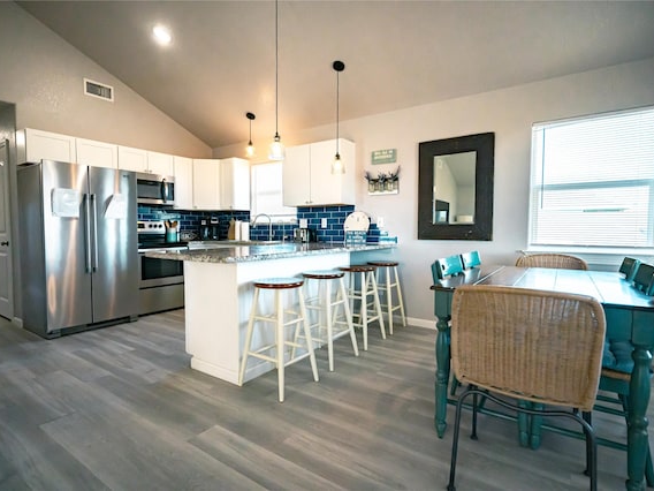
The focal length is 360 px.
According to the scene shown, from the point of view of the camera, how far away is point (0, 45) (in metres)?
3.78

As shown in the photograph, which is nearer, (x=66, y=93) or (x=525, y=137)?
(x=525, y=137)

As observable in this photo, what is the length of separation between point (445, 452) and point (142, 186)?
4.55 m

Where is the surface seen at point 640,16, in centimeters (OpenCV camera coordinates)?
(230, -168, 266)

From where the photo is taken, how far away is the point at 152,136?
5314 mm

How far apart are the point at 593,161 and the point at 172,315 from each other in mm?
4966

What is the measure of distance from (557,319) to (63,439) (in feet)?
8.10

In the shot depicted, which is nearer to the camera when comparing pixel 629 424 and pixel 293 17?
pixel 629 424

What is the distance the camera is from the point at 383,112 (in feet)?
14.1

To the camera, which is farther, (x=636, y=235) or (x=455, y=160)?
(x=455, y=160)

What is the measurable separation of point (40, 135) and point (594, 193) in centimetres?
568

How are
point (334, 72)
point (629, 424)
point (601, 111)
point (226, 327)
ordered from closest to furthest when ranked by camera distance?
point (629, 424), point (226, 327), point (601, 111), point (334, 72)

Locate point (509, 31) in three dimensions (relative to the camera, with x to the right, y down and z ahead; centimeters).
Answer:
(151, -176, 298)

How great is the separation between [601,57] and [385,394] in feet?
10.7

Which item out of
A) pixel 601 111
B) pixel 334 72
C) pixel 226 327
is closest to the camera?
pixel 226 327

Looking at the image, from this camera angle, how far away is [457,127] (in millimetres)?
3849

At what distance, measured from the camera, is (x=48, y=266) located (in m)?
3.65

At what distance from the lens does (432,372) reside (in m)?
2.82

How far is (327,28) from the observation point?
3.36m

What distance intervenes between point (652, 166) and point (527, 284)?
2067 millimetres

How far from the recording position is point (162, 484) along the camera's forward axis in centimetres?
158

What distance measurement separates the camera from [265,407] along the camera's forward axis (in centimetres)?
229

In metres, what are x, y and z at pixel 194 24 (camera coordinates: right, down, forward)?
(-1.39, -2.30, 3.71)
